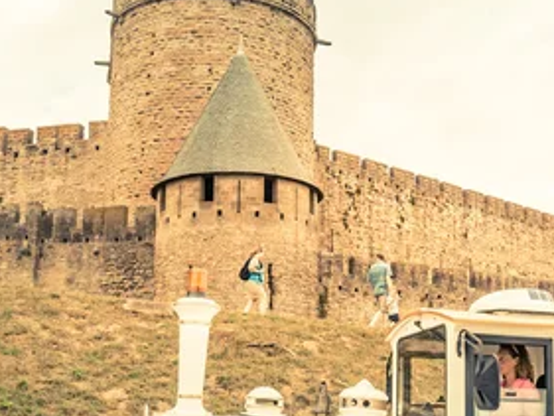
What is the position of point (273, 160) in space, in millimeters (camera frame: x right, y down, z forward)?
(-80, -1236, 23581)

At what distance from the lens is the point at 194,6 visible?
30.6 meters

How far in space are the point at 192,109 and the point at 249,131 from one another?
234 inches

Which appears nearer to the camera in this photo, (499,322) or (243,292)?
(499,322)

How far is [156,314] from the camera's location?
1745cm

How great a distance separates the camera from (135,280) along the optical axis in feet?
86.3

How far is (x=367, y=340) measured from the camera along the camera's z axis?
59.2 ft

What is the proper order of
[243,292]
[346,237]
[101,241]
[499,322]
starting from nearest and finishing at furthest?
[499,322] < [243,292] < [101,241] < [346,237]

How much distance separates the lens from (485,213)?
39.2 meters

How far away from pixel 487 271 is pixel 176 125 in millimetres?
16080

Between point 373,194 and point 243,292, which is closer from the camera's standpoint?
point 243,292

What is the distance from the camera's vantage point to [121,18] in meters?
32.5

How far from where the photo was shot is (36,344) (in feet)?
49.6

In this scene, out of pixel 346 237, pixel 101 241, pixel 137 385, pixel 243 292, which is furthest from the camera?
pixel 346 237

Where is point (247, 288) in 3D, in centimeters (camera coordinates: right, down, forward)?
(-69, 194, 2138)

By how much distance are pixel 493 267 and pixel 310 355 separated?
79.8 ft

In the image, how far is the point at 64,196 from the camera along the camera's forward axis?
1356 inches

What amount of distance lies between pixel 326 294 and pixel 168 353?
34.2ft

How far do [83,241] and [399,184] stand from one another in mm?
13585

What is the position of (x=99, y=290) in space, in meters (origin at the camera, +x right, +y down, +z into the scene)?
(-5.15, 2.45, 26.66)

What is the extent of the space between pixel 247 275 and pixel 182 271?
4535 millimetres

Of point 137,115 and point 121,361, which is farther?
point 137,115

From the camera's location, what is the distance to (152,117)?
30450 mm
